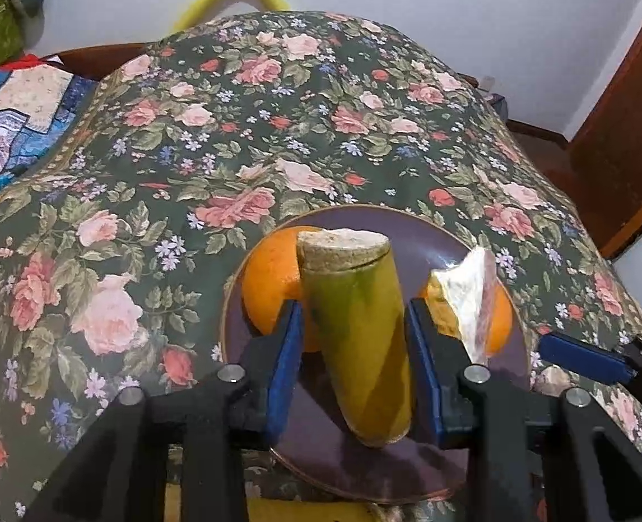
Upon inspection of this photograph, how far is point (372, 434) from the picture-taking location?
0.14 meters

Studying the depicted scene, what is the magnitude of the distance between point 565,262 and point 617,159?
188.4 cm

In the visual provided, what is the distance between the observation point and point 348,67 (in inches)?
17.24

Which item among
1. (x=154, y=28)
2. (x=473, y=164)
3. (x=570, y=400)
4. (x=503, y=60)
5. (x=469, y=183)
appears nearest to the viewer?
(x=570, y=400)

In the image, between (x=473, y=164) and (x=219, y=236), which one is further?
(x=473, y=164)

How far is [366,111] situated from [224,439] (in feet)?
1.40

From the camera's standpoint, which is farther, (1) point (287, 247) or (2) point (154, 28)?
(2) point (154, 28)

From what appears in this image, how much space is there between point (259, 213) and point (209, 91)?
251 mm

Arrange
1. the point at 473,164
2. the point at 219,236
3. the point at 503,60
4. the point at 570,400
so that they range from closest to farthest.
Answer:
the point at 570,400
the point at 219,236
the point at 473,164
the point at 503,60

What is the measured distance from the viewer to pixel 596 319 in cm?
25.1

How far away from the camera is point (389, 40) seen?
505 millimetres

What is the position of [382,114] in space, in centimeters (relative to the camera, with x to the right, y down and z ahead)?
(7.9, -19.1, 41.8)

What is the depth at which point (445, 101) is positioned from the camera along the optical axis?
45.5 cm

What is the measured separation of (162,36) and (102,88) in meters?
0.95

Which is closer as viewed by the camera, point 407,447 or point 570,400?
point 570,400

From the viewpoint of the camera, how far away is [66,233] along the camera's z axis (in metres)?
0.19

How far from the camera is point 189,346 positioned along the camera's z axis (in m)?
0.17

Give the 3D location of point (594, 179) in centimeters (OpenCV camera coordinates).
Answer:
(163.2, -44.8, 154.1)

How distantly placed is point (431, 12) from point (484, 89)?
21.61 inches

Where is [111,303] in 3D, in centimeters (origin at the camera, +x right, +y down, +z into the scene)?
(-12.0, 2.7, 17.1)

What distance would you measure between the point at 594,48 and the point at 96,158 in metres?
2.31

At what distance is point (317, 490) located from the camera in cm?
14.7

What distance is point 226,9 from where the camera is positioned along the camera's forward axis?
100.7 centimetres
